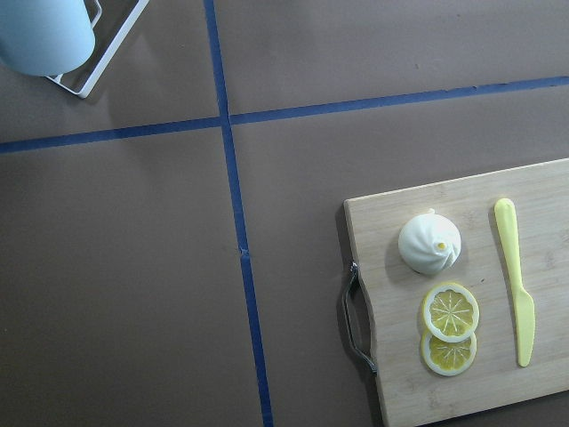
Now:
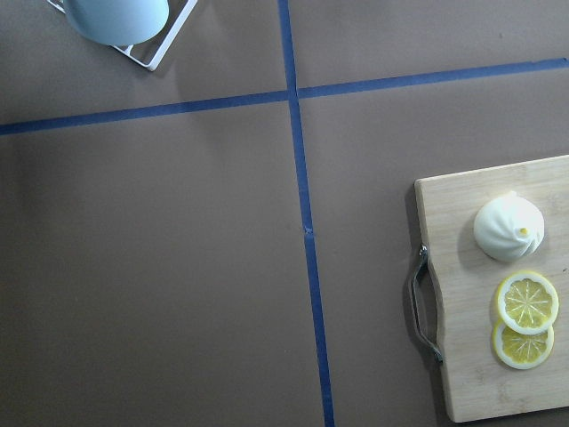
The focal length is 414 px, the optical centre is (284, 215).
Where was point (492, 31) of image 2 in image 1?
[408, 62]
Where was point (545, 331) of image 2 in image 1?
[468, 338]
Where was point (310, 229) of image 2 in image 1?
[246, 250]
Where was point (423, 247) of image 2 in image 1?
[353, 264]
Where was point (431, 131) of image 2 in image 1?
[357, 154]
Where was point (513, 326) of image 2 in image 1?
[439, 335]
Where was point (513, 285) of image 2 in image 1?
[437, 296]
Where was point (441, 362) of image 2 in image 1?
[375, 373]
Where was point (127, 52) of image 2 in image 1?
[57, 81]
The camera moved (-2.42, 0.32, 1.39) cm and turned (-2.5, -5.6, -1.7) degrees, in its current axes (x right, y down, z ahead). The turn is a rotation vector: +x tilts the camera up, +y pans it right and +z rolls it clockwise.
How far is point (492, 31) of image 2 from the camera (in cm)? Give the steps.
Same point in image 1: (408, 62)
Lens distortion: small
Corrected for the turn = (408, 62) rotated by (2.5, 5.6, 1.7) degrees = (461, 40)
Disparity in x = 461 - 492 = -31 px
Pixels from centre = 461 - 284 = 177 px
Depth = (focal length × move right - pixels from centre × move ahead) / disparity = (414 × (-2.42) - 177 × 1.39) / (-31) = (-1001.88 - 246.03) / (-31) = -1247.91 / (-31) = 40.3 cm
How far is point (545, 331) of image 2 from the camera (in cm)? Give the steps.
Same point in image 1: (468, 338)
Lens distortion: small
Corrected for the turn = (468, 338) rotated by (2.5, 5.6, 1.7) degrees = (512, 330)
Disparity in x = 512 - 545 = -33 px
Pixels from centre = 512 - 284 = 228 px
Depth = (focal length × move right - pixels from centre × move ahead) / disparity = (414 × (-2.42) - 228 × 1.39) / (-33) = (-1001.88 - 316.92) / (-33) = -1318.8 / (-33) = 40.0 cm
